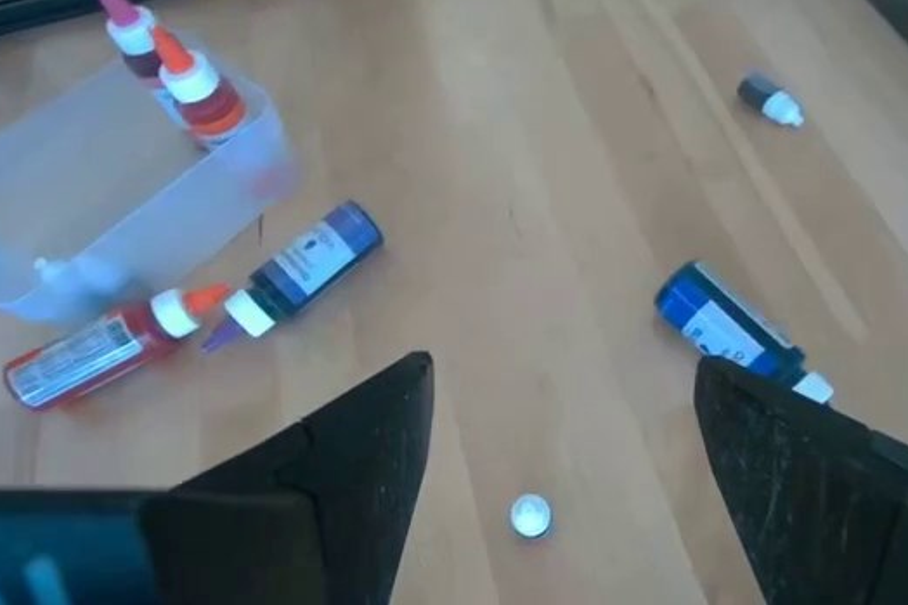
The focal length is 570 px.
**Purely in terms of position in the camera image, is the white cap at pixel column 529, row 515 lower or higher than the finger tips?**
lower

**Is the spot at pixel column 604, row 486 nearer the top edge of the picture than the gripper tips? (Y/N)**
N

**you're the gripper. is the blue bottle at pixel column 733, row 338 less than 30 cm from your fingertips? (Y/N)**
Y

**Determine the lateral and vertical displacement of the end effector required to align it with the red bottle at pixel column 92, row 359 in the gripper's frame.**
left: 24.5 cm, down: 8.7 cm

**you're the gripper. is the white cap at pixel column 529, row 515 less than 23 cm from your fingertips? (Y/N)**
Y

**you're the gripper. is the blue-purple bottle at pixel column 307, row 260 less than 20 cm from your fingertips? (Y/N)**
N

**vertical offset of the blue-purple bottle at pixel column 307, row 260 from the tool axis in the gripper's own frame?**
down: 3.9 cm

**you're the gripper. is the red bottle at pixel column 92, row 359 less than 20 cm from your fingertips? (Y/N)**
N

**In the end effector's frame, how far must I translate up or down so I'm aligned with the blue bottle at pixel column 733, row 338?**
down: 6.4 cm

